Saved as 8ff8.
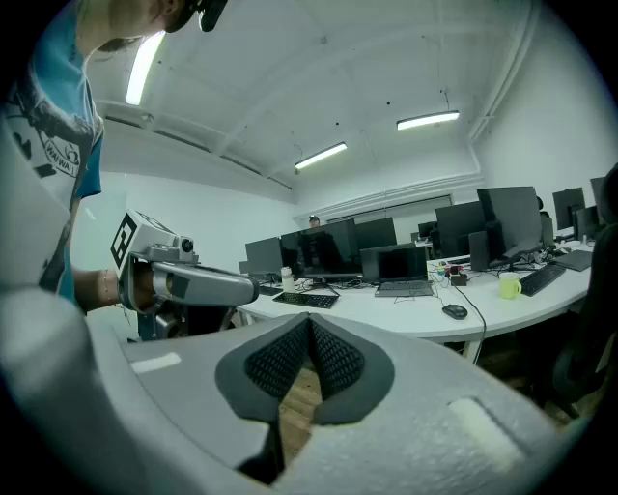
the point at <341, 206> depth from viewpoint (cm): 375
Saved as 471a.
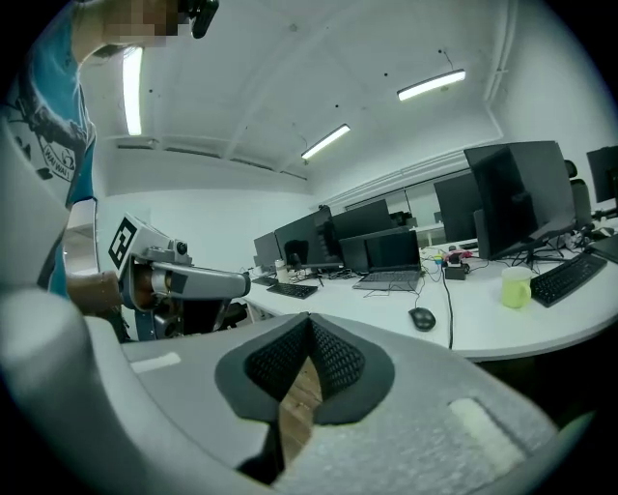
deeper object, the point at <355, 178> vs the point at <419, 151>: point at <355, 178>
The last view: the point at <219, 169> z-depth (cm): 272
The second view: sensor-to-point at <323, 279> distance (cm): 101
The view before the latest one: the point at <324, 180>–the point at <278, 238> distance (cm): 335
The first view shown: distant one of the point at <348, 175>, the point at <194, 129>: point at <348, 175>
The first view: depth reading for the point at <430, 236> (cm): 248
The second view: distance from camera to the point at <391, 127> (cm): 247
